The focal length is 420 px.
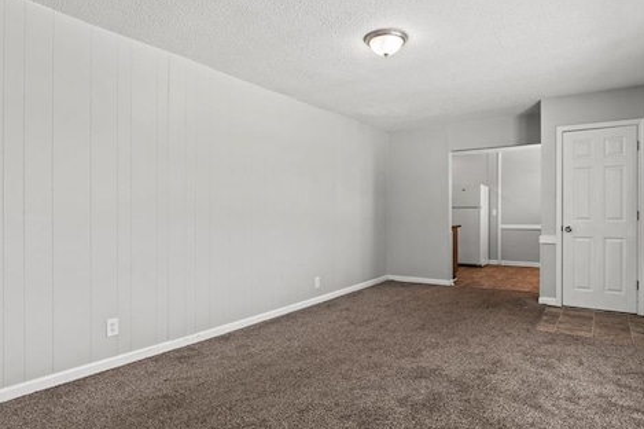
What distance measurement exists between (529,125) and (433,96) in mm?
1733

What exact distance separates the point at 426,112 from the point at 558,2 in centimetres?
289

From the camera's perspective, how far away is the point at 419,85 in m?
4.35

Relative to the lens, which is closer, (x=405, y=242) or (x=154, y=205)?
(x=154, y=205)

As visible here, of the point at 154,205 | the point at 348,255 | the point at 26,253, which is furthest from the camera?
the point at 348,255

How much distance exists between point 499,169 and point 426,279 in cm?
426

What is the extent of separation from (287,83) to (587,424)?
3690 mm

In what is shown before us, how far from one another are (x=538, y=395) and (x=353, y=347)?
1449 mm

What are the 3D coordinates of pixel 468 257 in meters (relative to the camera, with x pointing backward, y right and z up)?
(-8.82, 3.17, -0.93)

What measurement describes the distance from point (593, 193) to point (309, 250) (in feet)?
10.8

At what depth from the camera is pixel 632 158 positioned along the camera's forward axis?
14.0 ft

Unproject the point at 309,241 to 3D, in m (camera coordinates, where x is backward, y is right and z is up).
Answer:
(-5.09, -0.14, -0.33)

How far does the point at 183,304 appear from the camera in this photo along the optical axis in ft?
11.9

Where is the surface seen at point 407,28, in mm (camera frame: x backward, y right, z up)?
(-2989, 615, 1327)

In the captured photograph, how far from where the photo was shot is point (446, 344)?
3.42 metres

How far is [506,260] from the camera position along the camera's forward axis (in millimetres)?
9058

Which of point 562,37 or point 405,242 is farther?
point 405,242

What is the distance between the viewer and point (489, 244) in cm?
926

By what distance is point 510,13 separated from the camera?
8.91 feet

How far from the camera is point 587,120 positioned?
4489 millimetres

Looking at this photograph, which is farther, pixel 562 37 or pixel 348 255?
pixel 348 255

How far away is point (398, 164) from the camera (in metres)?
6.67

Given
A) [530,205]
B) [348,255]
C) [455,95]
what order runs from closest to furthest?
[455,95] < [348,255] < [530,205]
